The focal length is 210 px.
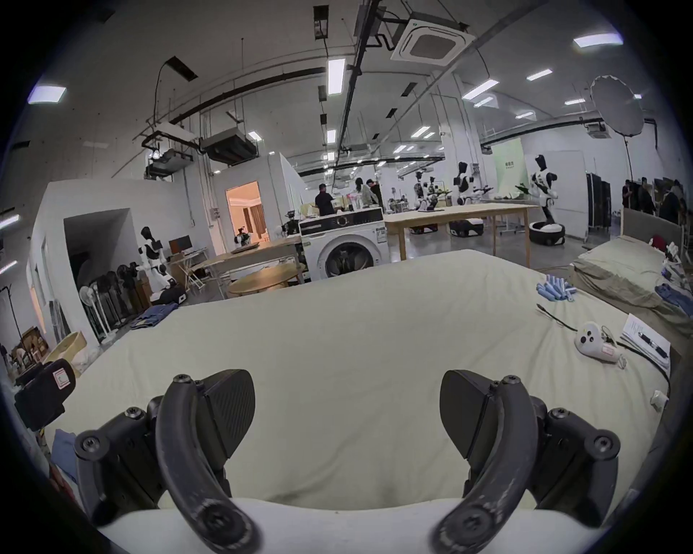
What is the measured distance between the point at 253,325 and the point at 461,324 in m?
0.621

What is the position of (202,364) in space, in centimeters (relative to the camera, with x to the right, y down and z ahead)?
(-39.4, 23.8, 43.8)

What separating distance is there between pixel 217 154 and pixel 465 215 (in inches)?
221.98

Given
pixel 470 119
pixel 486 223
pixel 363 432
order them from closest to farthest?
pixel 363 432
pixel 486 223
pixel 470 119

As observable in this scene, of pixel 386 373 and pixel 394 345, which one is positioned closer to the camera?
pixel 386 373

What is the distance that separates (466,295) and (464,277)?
0.153 metres

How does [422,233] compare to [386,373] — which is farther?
[422,233]

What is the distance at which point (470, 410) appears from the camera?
0.070 m

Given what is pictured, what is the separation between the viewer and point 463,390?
81 millimetres

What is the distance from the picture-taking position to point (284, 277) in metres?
1.640

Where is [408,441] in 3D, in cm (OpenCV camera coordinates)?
(8.4, 22.4, 21.3)

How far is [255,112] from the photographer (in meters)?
5.044

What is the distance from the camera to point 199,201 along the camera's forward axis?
464.7cm

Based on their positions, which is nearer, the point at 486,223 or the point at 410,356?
the point at 410,356

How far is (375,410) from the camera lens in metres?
0.277

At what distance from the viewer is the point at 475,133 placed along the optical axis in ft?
14.976

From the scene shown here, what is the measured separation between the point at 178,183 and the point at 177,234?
163.2cm

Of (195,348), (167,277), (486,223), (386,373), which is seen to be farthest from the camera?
(486,223)

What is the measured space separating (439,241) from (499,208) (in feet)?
8.061

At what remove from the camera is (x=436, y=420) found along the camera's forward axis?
232 mm

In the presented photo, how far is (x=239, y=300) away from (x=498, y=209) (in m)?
2.044

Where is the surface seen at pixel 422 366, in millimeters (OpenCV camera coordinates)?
(142, 168, 345)

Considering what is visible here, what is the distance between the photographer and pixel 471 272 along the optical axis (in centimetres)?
71.3
